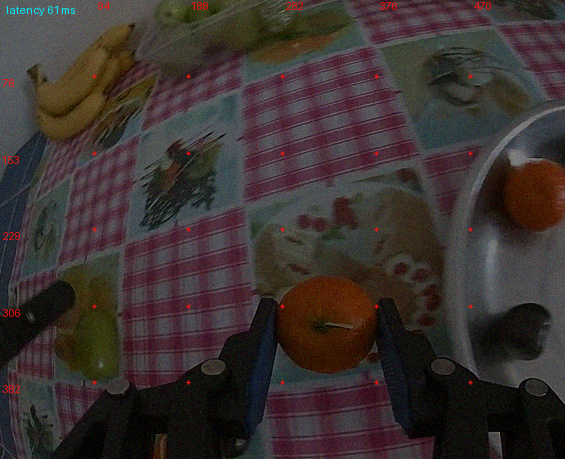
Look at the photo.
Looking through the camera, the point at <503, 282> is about 14cm away.
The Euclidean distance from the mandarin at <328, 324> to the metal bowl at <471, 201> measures 9cm.
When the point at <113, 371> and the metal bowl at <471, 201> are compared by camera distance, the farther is the point at <113, 371>.
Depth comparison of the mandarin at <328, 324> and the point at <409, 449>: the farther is the point at <409, 449>.
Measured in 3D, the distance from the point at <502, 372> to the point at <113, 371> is 26cm.
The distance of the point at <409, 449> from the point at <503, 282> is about 10cm.
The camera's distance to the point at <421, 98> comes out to 20cm.
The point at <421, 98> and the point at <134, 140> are 28cm apart.
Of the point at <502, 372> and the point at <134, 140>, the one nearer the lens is the point at <502, 372>.
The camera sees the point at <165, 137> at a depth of 29cm.
